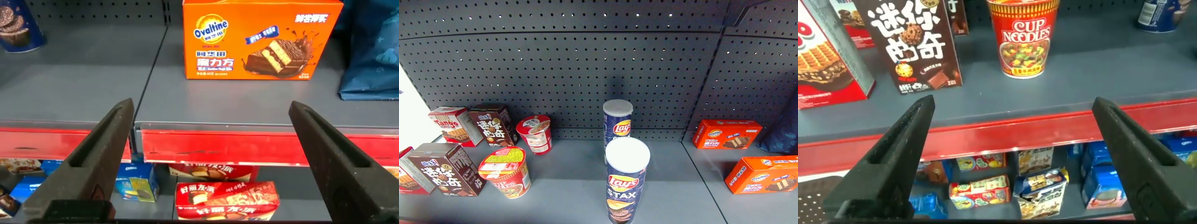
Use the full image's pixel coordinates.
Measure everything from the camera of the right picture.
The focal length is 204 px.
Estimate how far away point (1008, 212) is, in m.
0.489
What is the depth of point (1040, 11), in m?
0.196
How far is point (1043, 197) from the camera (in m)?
0.401
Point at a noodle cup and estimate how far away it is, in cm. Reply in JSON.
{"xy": [1024, 37], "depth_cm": 21.5}
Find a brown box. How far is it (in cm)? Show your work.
Pixel: (914, 47)
Opposite edges: (879, 49), (950, 33)
Apparent size = √((950 - 879)² + (49 - 33)²) = 73 px
Actual size ≈ 7.7 cm
Depth = focal length × actual size / apparent size = 204 × 7.7 / 73 = 21.5 cm
